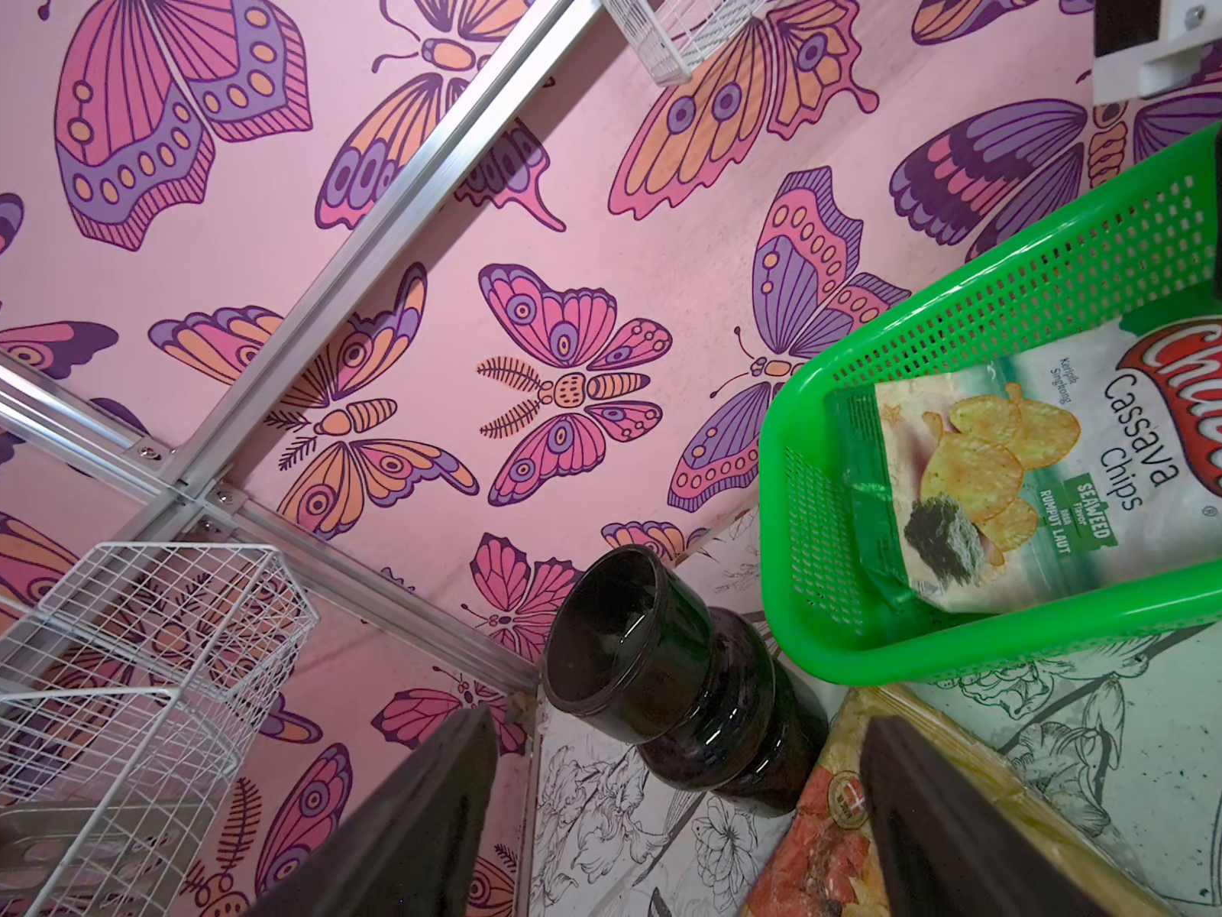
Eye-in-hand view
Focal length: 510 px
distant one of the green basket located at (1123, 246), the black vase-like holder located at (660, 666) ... green basket
